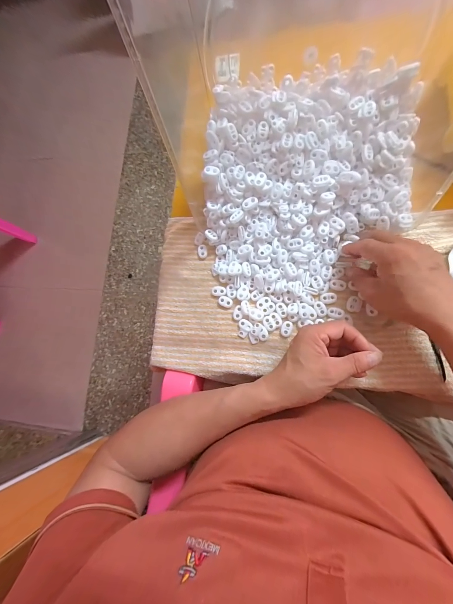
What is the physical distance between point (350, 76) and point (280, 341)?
34.1 cm

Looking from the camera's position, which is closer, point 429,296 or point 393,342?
point 429,296

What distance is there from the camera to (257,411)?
292 millimetres

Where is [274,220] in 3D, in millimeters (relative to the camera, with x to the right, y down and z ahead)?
(66, -113, 358)

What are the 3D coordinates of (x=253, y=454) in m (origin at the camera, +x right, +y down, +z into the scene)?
(0.030, 0.170, 0.287)

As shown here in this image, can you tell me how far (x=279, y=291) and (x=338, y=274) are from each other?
0.086 meters

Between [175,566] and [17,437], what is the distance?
97.9 cm

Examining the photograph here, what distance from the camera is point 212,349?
0.383m

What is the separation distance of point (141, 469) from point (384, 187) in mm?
467

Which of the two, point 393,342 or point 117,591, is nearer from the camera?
point 117,591

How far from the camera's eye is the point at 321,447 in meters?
0.266

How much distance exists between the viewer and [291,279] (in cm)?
37.0

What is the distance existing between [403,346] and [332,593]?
0.269 m

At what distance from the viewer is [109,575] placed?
0.187 metres

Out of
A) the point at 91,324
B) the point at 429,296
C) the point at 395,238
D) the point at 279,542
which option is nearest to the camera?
the point at 279,542

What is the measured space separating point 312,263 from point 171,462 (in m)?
0.315

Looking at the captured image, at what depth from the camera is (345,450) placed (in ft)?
0.867

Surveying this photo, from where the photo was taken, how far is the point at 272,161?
341 mm

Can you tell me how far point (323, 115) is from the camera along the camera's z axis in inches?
12.79

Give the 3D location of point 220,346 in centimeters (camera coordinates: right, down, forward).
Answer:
(-1.0, 6.6, 38.1)

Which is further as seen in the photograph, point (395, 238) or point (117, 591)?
point (395, 238)

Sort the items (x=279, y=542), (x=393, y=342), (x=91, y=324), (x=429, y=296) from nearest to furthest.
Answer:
1. (x=279, y=542)
2. (x=429, y=296)
3. (x=393, y=342)
4. (x=91, y=324)

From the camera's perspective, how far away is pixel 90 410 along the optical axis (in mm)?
907
